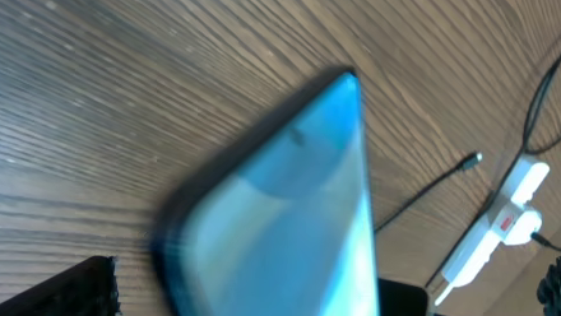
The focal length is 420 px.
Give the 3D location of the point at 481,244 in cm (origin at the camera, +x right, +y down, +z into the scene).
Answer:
(26.9, 11.5, 53.6)

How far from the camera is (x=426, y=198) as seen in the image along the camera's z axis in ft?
1.448

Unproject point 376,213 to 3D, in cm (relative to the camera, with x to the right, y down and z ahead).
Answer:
(9.6, 5.5, 40.8)

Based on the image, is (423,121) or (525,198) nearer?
(423,121)

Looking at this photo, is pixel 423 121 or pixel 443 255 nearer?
pixel 423 121

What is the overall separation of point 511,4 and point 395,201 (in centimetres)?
21.2

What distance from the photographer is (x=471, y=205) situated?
20.11 inches

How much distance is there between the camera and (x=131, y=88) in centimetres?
22.2

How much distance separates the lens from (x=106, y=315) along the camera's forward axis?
0.085 meters

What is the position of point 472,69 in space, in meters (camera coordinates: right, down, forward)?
(0.173, -0.080, 0.355)

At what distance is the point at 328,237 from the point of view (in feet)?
0.346

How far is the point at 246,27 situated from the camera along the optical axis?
23.3 cm

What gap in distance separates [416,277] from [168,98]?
437 mm

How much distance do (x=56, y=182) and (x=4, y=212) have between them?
0.028 m

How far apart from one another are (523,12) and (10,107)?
387 millimetres

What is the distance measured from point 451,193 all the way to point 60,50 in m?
0.411

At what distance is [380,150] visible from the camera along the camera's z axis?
35.4 cm

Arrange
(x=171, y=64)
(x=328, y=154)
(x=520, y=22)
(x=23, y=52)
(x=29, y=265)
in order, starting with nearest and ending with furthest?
(x=328, y=154) < (x=23, y=52) < (x=171, y=64) < (x=29, y=265) < (x=520, y=22)

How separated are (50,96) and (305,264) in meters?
0.168

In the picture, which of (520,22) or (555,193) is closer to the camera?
(520,22)

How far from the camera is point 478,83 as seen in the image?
1.220ft

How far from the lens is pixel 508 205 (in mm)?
499

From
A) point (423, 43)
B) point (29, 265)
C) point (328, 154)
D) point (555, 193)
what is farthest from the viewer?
point (555, 193)
